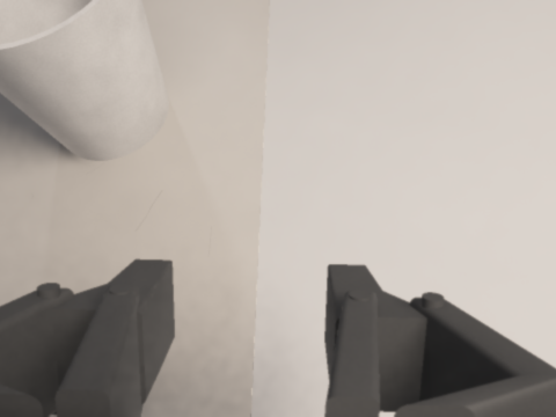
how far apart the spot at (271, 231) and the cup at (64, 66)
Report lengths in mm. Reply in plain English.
The Euclidean distance from the spot at (271, 231) to the cup at (64, 66) measures 116 mm.
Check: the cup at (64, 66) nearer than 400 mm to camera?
Yes
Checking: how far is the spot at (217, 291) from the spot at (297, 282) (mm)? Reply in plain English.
The actual distance between the spot at (217, 291) and the spot at (297, 282) is close to 37 mm.
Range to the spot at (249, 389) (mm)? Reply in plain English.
As far as I can tell, the spot at (249, 389) is 227 mm from the camera.
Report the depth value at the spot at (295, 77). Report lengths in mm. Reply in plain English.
In this image, the depth of the spot at (295, 77) is roughly 314 mm.
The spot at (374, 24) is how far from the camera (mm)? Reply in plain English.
From the viewpoint of this photo, the spot at (374, 24) is 325 mm away.
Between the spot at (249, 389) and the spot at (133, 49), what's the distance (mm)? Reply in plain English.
The 3D distance between the spot at (249, 389) and the spot at (133, 49) comes to 161 mm.
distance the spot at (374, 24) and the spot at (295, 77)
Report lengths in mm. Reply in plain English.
The Euclidean distance from the spot at (374, 24) to the spot at (295, 77) measures 58 mm.
